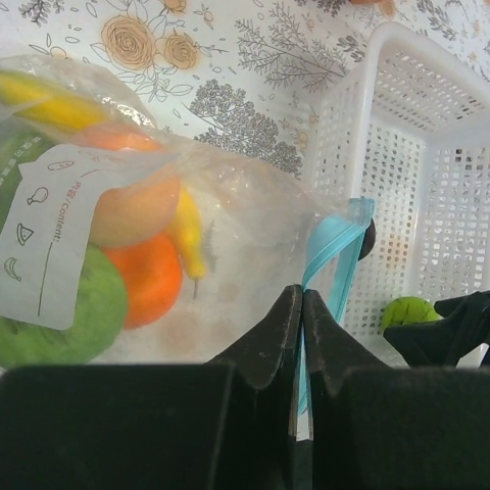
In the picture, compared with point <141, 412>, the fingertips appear higher.
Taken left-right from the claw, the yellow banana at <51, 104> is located 156 mm left.
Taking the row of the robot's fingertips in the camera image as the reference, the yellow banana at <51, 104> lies above it.
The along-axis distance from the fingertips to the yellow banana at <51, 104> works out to 142 mm.
